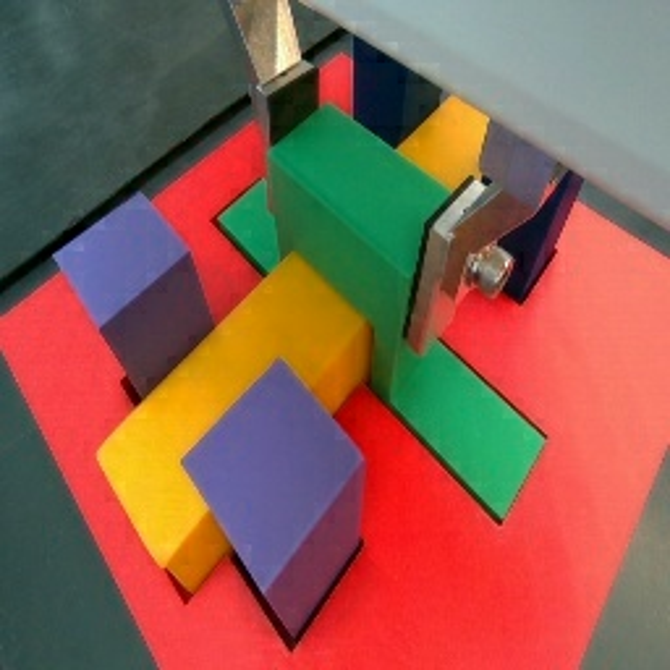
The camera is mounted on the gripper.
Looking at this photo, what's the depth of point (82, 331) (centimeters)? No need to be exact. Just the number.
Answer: 18
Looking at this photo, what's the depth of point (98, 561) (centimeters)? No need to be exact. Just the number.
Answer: 19
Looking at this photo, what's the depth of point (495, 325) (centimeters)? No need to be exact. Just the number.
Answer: 17
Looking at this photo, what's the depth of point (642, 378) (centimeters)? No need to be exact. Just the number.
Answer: 16
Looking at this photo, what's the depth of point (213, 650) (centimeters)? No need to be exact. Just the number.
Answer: 12
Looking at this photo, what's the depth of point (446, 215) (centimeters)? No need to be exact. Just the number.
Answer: 11
